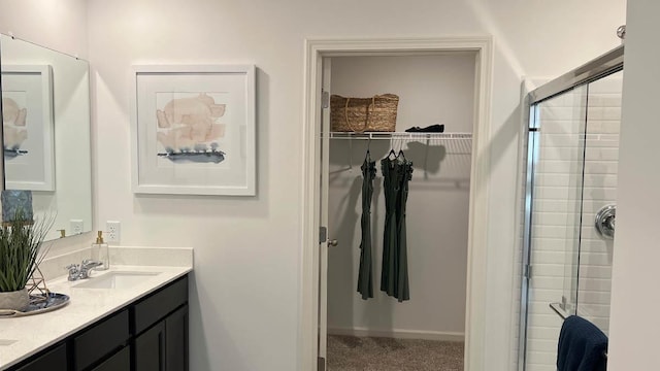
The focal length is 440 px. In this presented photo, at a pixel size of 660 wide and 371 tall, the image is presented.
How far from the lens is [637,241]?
872 mm

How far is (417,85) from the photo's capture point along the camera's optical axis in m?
3.66

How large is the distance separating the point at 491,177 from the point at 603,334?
97cm

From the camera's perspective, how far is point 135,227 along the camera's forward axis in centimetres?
253

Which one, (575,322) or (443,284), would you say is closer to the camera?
(575,322)

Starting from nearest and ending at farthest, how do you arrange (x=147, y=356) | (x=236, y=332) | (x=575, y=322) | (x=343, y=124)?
1. (x=575, y=322)
2. (x=147, y=356)
3. (x=236, y=332)
4. (x=343, y=124)

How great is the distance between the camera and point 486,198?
2316mm

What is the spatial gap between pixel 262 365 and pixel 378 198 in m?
1.68

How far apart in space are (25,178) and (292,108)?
1.33 metres

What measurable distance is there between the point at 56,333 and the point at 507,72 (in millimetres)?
2280

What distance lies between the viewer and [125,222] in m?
2.54

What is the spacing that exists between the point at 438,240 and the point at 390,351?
3.20 feet

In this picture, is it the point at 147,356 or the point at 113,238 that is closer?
the point at 147,356

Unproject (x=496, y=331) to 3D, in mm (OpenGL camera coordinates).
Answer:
(881, -772, -2350)

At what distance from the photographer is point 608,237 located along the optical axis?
6.45 ft

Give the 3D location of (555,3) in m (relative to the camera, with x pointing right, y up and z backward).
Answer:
(1.13, 0.92, -2.23)

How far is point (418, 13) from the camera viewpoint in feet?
7.61

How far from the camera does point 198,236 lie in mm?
2496

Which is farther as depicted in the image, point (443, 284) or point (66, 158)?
point (443, 284)

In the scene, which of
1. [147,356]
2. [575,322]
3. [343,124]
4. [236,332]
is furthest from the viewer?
[343,124]

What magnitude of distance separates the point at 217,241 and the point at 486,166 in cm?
151

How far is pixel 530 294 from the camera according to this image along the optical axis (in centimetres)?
230

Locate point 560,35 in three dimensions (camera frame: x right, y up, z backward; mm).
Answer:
(1165, 758, -2244)
